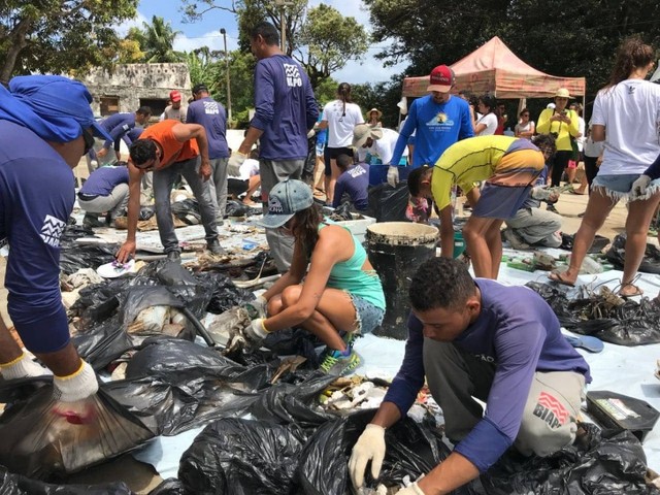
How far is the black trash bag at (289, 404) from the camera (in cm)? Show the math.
Edge pixels: (251, 406), (335, 381)
Actual size ≈ 38.5 cm
Apparent size = √((335 − 251)² + (406 − 381)²) = 88 px
Focal length ≈ 550 px
Distance = focal length × actual size ÷ apparent size = 550 × 38.5 ÷ 88 = 240.6 cm
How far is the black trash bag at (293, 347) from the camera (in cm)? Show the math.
Edge pixels: (267, 337), (320, 360)
Actual size ≈ 32.4 cm
Apparent size = √((320 − 267)² + (360 − 337)²) = 58 px
Distance = focal length × actual size ÷ apparent size = 550 × 32.4 ÷ 58 = 307.2 cm
